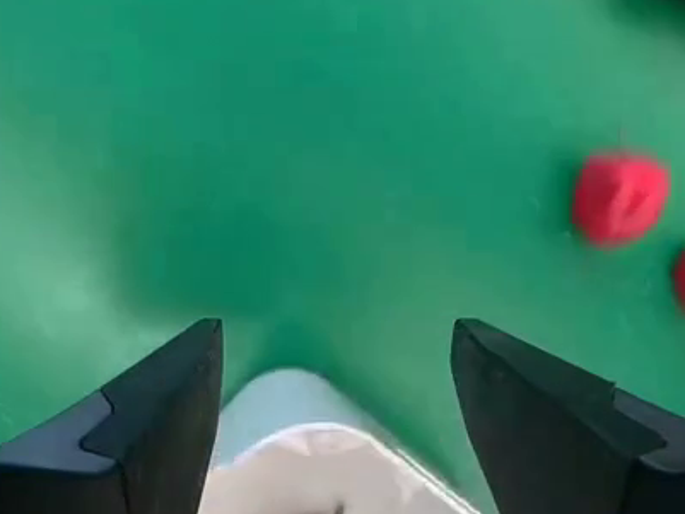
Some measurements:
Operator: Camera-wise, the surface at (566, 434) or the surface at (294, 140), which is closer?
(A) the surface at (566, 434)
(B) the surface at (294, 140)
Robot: A
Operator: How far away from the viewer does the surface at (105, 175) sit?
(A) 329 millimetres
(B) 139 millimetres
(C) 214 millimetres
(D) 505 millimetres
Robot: C
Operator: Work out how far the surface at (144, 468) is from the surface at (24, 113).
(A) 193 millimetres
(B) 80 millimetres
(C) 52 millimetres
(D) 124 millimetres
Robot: A
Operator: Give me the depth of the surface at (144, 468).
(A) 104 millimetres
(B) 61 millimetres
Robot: B
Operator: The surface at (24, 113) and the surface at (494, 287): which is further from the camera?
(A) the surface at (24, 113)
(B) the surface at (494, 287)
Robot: B
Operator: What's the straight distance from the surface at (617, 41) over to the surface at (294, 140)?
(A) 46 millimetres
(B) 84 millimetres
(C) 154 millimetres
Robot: C
